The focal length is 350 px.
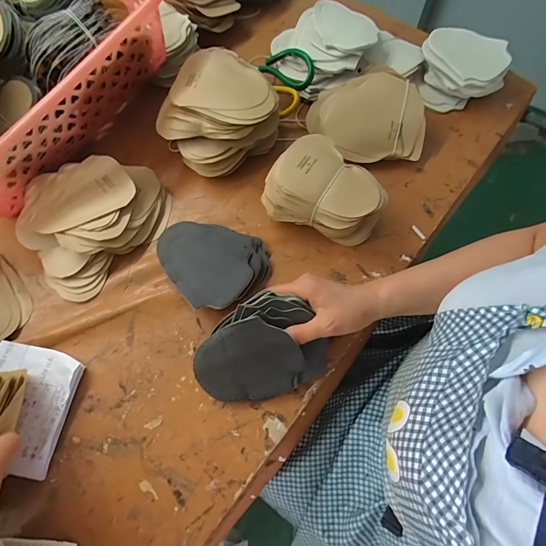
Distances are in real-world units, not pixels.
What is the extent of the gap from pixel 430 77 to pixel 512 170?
2.879ft

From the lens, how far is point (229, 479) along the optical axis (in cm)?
37.8

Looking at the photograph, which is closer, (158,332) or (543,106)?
(158,332)

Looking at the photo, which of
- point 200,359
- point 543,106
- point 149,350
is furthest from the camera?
point 543,106

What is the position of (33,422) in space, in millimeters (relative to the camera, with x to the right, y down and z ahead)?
(-270, 168, 392)

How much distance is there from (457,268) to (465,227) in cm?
92.9

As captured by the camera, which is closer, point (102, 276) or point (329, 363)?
point (329, 363)

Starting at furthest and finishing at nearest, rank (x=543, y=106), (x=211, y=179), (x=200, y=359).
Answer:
(x=543, y=106)
(x=211, y=179)
(x=200, y=359)

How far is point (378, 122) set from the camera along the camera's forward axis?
19.51 inches

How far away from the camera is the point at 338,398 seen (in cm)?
49.4

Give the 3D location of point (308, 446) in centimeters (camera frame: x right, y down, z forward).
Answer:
(4.8, 23.5, 47.1)

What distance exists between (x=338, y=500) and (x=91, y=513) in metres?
0.28

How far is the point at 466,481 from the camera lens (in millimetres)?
208

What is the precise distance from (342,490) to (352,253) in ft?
0.99

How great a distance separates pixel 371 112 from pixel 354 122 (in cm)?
3.1

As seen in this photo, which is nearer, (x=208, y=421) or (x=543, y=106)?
(x=208, y=421)

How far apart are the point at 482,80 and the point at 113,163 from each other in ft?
1.77

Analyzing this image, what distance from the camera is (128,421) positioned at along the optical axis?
40.1cm

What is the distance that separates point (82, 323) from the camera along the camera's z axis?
43.3 centimetres

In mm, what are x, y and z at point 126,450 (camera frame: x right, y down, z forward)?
(-164, 199, 390)

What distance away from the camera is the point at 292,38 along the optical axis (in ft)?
1.85

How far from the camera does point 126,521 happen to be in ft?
1.20

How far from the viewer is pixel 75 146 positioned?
505 mm
